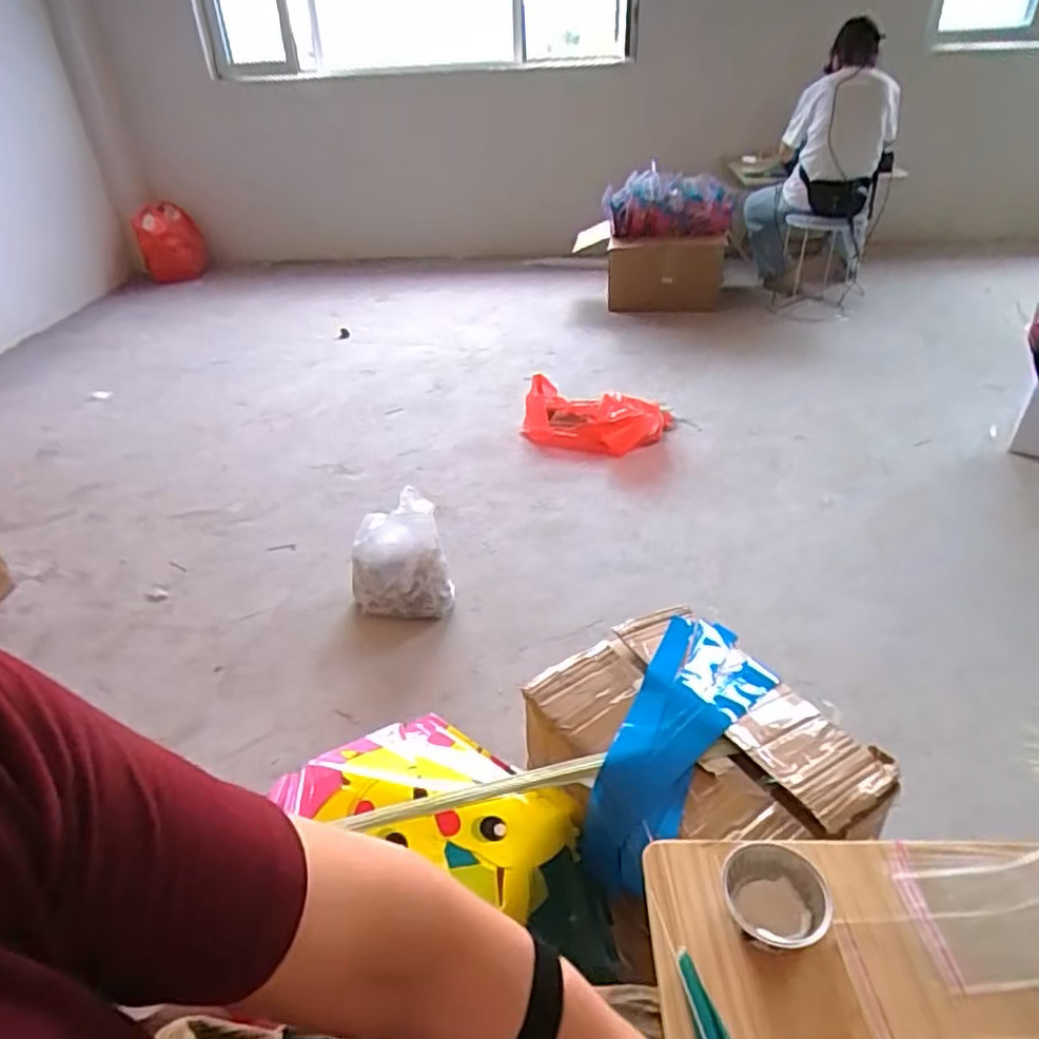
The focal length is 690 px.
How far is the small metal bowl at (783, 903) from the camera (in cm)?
56.6
